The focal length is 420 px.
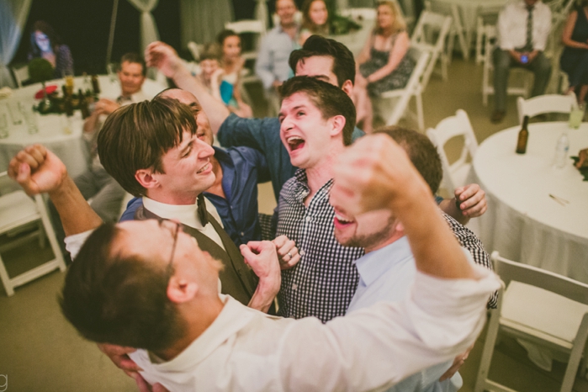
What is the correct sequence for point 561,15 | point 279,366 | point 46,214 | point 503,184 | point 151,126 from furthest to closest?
point 561,15 > point 46,214 > point 503,184 > point 151,126 > point 279,366

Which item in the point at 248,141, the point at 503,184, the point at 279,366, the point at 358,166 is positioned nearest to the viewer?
the point at 358,166

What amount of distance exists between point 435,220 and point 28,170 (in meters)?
0.91

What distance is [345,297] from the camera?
130 centimetres

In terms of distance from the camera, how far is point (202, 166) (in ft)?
4.29

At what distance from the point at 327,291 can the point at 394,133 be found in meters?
0.53

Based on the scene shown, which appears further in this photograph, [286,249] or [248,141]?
[248,141]

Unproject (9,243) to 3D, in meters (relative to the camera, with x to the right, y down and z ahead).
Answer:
(-2.35, 0.39, 3.47)

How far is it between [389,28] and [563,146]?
2.68 m

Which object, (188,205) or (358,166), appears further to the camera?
(188,205)

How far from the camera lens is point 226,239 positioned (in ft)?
4.57

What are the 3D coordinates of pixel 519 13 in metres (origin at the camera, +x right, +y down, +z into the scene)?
(2.65, -2.14, 4.90)

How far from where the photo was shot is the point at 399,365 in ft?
2.07

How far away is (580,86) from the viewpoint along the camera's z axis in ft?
15.4

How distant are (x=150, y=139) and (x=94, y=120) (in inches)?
83.1

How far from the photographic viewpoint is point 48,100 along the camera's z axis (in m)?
3.93

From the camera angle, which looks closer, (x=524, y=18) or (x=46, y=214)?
(x=46, y=214)

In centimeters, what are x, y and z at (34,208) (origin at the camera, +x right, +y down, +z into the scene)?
(-189, 9, 306)

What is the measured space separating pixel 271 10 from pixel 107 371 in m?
6.69

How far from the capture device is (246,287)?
4.41 feet

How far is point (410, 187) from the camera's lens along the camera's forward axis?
50 centimetres

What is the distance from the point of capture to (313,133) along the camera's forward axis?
5.02 feet

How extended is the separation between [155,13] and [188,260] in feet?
22.9
